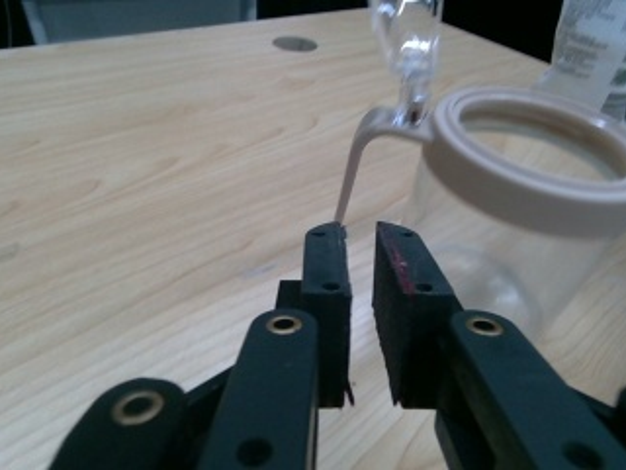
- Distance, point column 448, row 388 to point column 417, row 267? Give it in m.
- 0.024 m.
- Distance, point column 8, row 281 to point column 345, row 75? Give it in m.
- 0.328 m.
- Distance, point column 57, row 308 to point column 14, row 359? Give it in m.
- 0.026 m.
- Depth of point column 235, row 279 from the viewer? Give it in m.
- 0.208 m.
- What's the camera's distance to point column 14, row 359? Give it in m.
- 0.167 m.
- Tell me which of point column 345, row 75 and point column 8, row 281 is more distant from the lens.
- Point column 345, row 75.
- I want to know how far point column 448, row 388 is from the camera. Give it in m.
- 0.073 m.
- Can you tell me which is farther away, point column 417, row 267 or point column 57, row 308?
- Point column 57, row 308.
